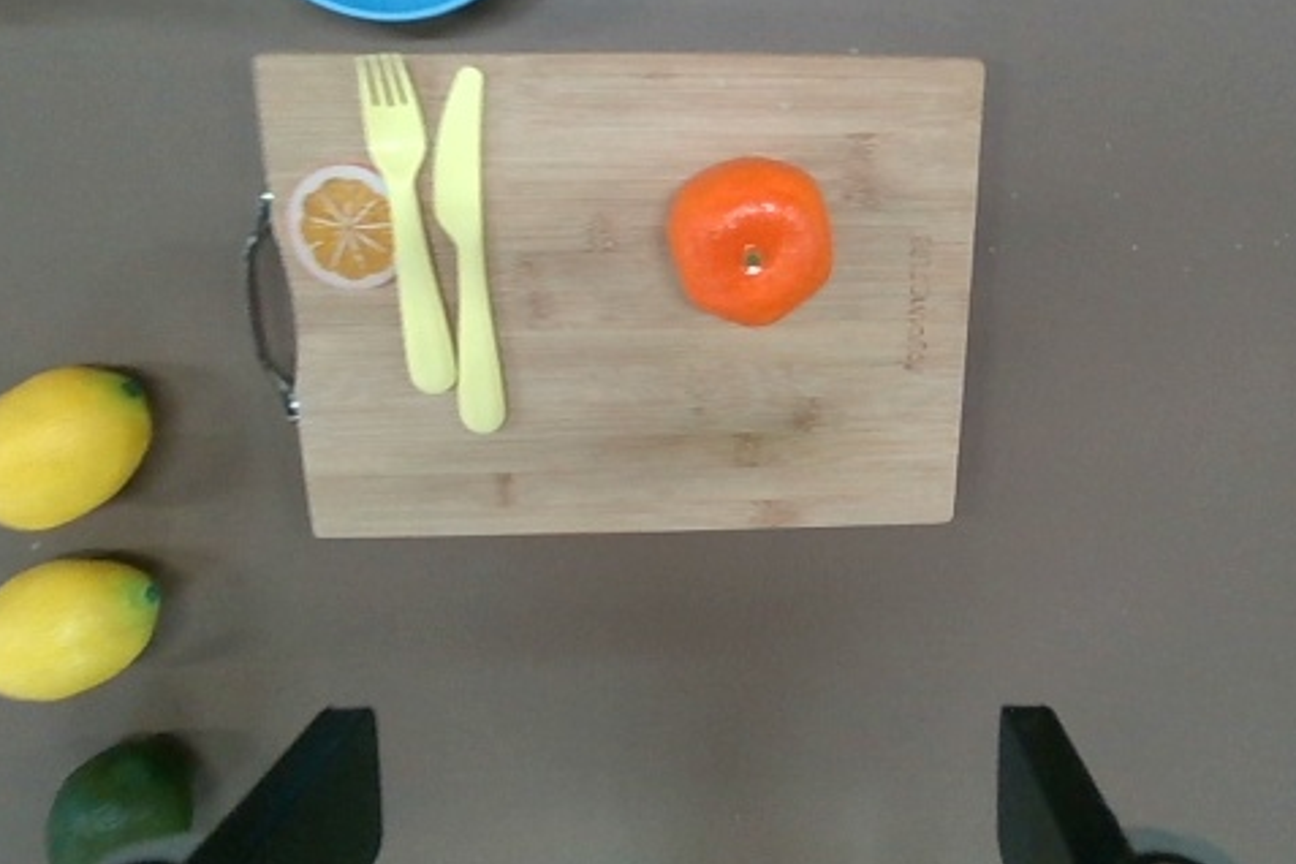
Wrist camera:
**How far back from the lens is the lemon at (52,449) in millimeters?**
Around 464 mm

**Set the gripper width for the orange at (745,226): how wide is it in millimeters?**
Around 67 mm

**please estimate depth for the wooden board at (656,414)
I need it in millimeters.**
Around 523 mm

